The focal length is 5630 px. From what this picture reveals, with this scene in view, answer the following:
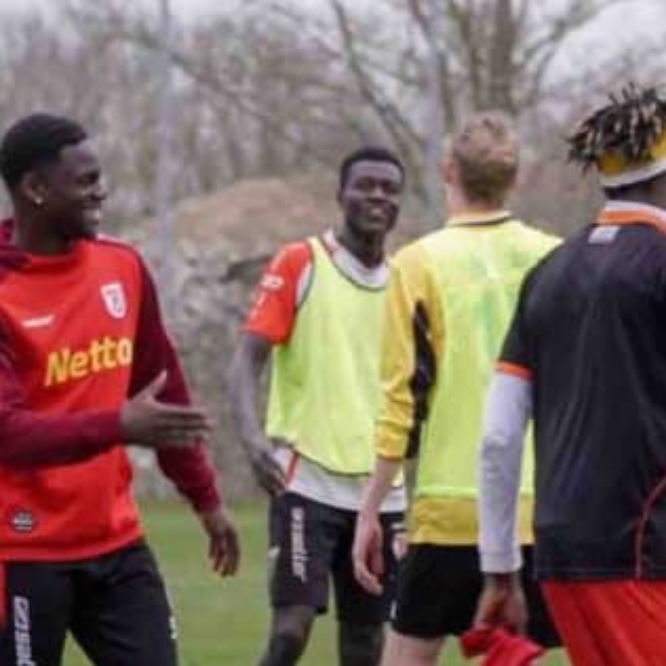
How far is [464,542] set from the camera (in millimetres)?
15229

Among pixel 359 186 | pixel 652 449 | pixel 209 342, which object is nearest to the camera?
pixel 652 449

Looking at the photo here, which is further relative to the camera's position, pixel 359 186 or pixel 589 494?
pixel 359 186

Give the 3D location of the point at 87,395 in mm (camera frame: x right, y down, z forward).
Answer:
(-591, 150, 13574)

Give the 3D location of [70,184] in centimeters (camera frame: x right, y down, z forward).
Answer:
(-63, -35, 1350)

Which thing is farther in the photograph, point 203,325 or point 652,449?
point 203,325

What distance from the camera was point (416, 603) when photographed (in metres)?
15.5

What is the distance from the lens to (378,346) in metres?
17.7

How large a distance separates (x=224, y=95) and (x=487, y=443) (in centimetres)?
5846

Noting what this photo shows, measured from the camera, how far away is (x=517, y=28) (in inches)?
2916

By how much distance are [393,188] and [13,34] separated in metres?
52.3

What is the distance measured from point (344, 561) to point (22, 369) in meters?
4.15

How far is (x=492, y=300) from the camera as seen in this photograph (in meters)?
15.2

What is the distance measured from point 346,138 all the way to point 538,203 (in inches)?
124

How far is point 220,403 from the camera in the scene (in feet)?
217

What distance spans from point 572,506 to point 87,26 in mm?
57952

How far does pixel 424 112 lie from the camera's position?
237 feet

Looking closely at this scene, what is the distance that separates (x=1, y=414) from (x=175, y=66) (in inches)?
2212

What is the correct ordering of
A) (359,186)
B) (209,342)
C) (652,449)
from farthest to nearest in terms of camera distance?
1. (209,342)
2. (359,186)
3. (652,449)

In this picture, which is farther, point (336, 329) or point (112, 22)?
point (112, 22)

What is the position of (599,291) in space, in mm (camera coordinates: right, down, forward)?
(556, -86, 11732)

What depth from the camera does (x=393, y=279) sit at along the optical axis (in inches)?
603

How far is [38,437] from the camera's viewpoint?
513 inches
